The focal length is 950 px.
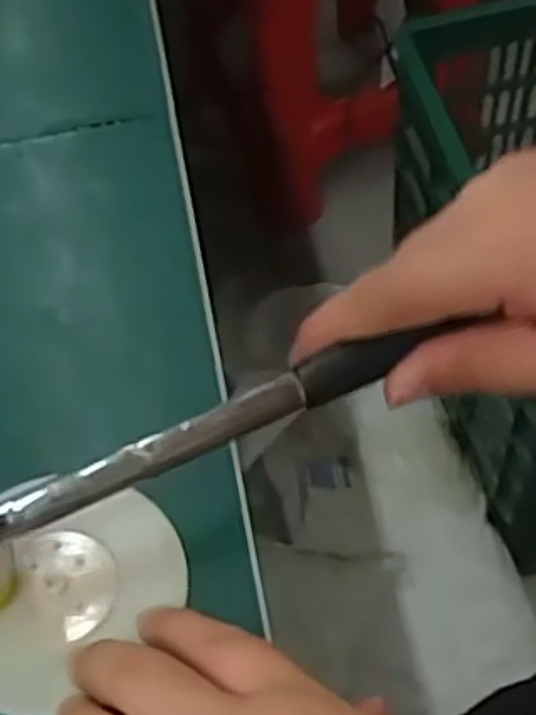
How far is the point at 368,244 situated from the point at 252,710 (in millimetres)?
1265

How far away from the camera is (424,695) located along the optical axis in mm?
869

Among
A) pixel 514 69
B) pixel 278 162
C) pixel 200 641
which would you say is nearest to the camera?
pixel 200 641

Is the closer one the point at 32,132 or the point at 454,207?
the point at 454,207

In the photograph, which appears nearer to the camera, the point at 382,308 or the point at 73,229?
the point at 382,308

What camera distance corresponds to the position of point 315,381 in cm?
31.9

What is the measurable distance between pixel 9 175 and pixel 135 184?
0.061 metres

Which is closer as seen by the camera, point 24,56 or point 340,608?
point 24,56

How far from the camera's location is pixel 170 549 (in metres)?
0.325

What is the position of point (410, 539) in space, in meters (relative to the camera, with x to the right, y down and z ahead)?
(0.146, 0.186, 0.969)

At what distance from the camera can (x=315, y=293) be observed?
1161 mm

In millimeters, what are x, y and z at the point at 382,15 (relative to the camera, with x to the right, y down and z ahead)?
(142, -425, 1257)

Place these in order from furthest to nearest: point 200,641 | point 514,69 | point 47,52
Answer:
point 514,69
point 47,52
point 200,641

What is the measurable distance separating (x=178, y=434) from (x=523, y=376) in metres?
0.113

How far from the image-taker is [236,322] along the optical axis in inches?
43.91

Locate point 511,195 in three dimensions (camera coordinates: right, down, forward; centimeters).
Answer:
(7.5, -4.9, 30.4)

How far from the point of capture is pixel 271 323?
112.1 centimetres

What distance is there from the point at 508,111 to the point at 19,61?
761 mm

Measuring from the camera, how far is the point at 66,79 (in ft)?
1.593

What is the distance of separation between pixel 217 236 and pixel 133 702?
53.59 inches

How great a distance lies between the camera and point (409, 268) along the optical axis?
30.6cm

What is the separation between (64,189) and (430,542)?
64.3cm

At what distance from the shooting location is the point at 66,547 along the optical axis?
32.2 centimetres
